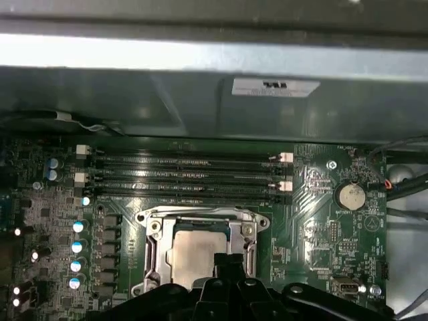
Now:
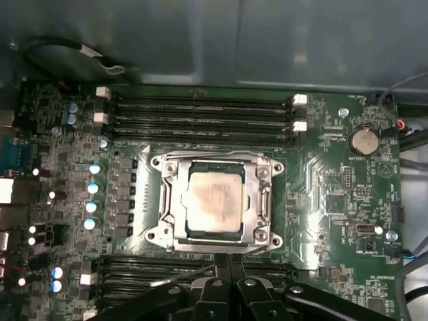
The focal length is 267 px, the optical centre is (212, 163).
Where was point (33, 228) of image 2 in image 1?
[17, 289]
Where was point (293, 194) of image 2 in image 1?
[278, 249]
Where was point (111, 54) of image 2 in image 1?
[89, 115]
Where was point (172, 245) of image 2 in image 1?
hidden
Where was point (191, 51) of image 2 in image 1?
[171, 119]
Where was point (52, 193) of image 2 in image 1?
[35, 253]
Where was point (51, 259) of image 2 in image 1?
[37, 316]
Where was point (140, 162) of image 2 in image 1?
[124, 218]
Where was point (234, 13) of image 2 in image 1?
[211, 104]
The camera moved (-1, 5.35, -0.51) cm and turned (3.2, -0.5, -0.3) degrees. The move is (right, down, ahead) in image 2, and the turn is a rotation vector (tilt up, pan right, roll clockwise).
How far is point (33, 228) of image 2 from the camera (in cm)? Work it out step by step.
In image 1: (17, 289)
Lens distortion: small
With the camera's turn undone = (17, 289) rotated by (-3.2, 0.5, 0.3) degrees = (14, 306)
Shift in y = 306 − 228 = 78 px
Pixels from centre = 306 − 163 = 143 px
Depth = (focal length × move down − pixels from centre × move ahead) ÷ shift = (267 × 5.35 − 143 × (-0.51)) ÷ 78 = (1428.45 − (-72.93)) ÷ 78 = 1501.38 ÷ 78 = 19.2 cm
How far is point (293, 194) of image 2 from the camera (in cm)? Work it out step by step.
In image 1: (278, 249)
Lens distortion: small
With the camera's turn undone = (278, 249) rotated by (-3.2, 0.5, 0.3) degrees = (281, 266)
Shift in y = 266 − 194 = 72 px
Pixels from centre = 266 − 163 = 103 px
Depth = (focal length × move down − pixels from centre × move ahead) ÷ shift = (267 × 5.35 − 103 × (-0.51)) ÷ 72 = (1428.45 − (-52.53)) ÷ 72 = 1480.98 ÷ 72 = 20.6 cm
